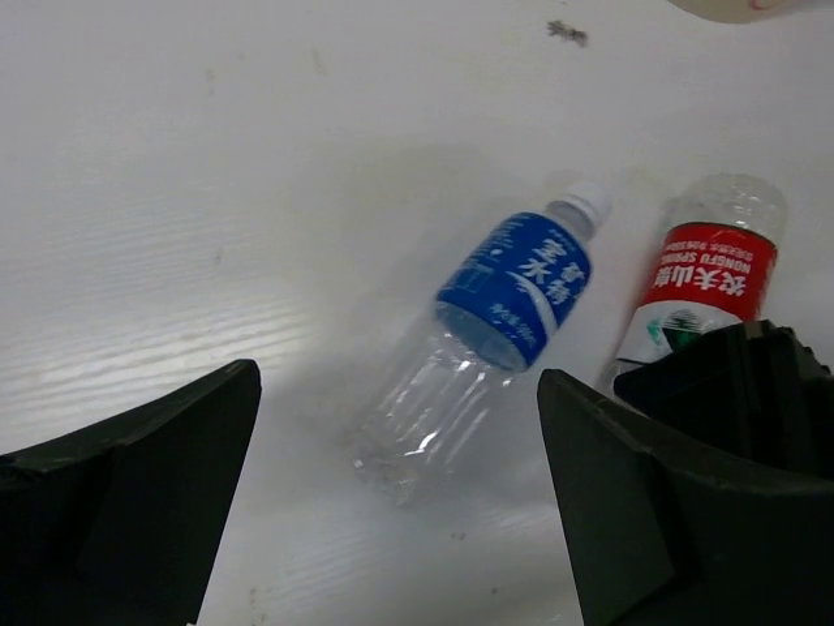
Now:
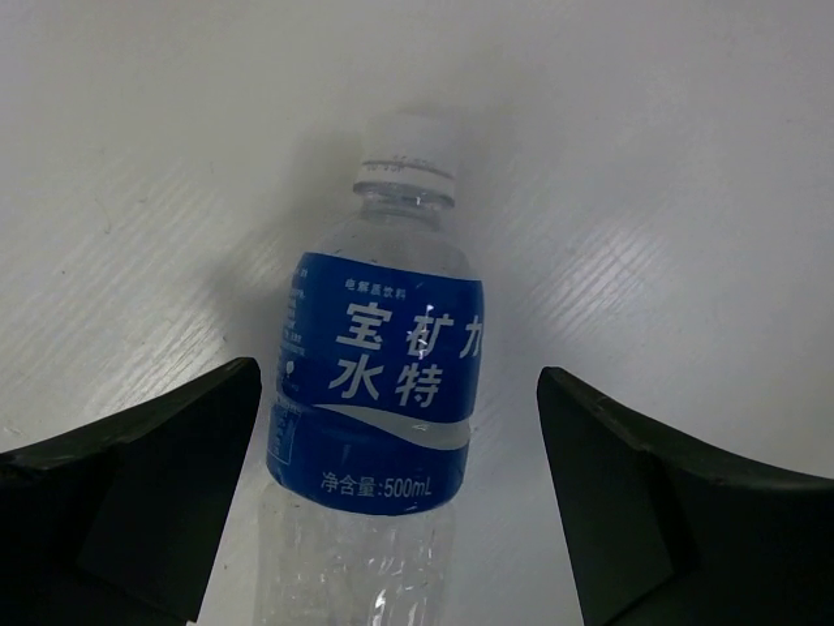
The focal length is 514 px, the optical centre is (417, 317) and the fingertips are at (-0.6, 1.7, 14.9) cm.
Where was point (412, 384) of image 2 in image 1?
[556, 289]
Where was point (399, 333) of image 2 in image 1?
[561, 260]
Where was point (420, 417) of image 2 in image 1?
[551, 306]
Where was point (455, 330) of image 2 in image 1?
[581, 281]
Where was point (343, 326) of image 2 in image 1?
[539, 245]
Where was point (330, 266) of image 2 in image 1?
[541, 220]
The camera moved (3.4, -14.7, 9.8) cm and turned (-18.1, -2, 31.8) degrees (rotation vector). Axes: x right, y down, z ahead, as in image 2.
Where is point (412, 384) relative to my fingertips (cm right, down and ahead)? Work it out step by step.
Same point in image 1: (556, 289)
Lens distortion: small
With the camera's turn undone = (556, 289) rotated by (18.1, 2, -31.8) degrees = (502, 40)
Disparity in y = 40 - 384 = -344 px
Pixels from centre = 40 - 317 = -277 px
Depth = (focal length * move down - pixels from centre * move ahead) / disparity = (514 * (-14.7) - (-277) * 9.8) / (-344) = (-7555.8 - (-2714.6)) / (-344) = -4841.2 / (-344) = 14.1 cm
Right of the camera = (x - centre x) * depth / focal length = (412 - 417) * 14.1 / 514 = -0.1 cm
Down from the camera = (y - centre y) * depth / focal length = (384 - 317) * 14.1 / 514 = 1.8 cm
From the fingertips = (right, down, depth) - fingertips = (-0.1, 1.8, 14.1) - (-0.6, 1.7, 14.9) = (0.5, 0.1, -0.8) cm
Between the fingers? yes
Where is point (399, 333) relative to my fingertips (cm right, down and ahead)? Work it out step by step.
Same point in image 1: (561, 260)
Lens distortion: small
With the camera's turn undone = (561, 260) rotated by (18.1, 2, -31.8) degrees = (491, 6)
Disparity in y = 6 - 333 = -327 px
Pixels from centre = 6 - 317 = -311 px
Depth = (focal length * move down - pixels from centre * move ahead) / disparity = (514 * (-14.7) - (-311) * 9.8) / (-327) = (-7555.8 - (-3047.8)) / (-327) = -4508 / (-327) = 13.8 cm
Right of the camera = (x - centre x) * depth / focal length = (399 - 417) * 13.8 / 514 = -0.5 cm
Down from the camera = (y - centre y) * depth / focal length = (333 - 317) * 13.8 / 514 = 0.4 cm
From the fingertips = (right, down, depth) - fingertips = (-0.5, 0.4, 13.8) - (-0.6, 1.7, 14.9) = (0.1, -1.3, -1.1) cm
Between the fingers? maybe
